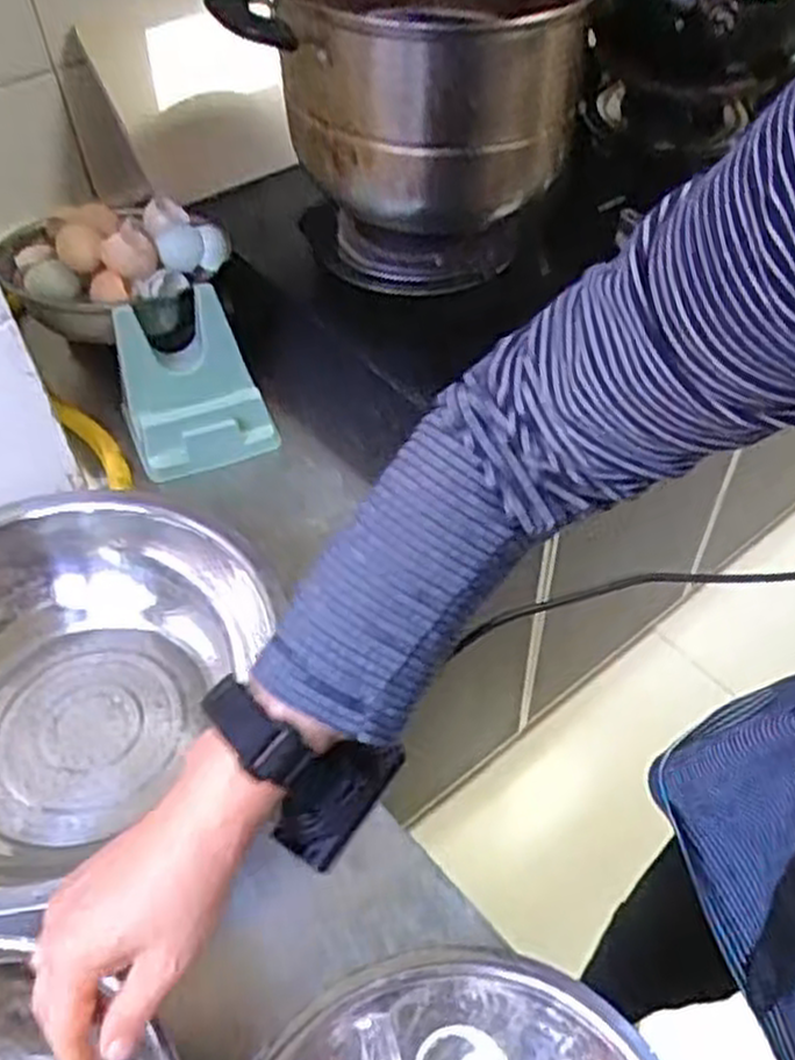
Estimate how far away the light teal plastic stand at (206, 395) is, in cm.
78.9
